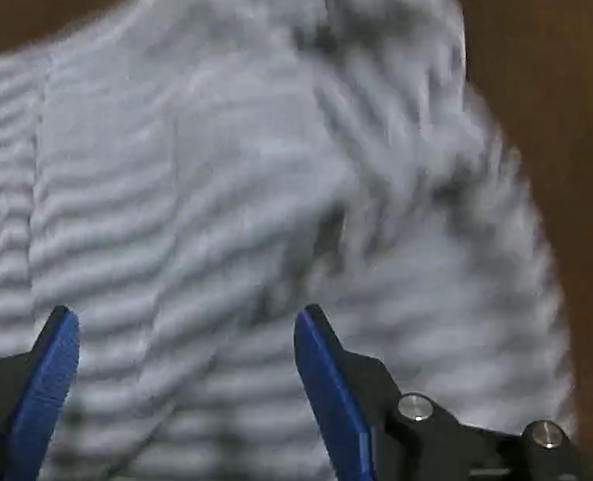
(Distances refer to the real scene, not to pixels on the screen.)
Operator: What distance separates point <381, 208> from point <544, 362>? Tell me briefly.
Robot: Somewhere around 10.2 cm.
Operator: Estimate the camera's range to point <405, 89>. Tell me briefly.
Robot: Depth: 22.9 cm.
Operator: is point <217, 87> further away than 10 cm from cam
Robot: Yes.
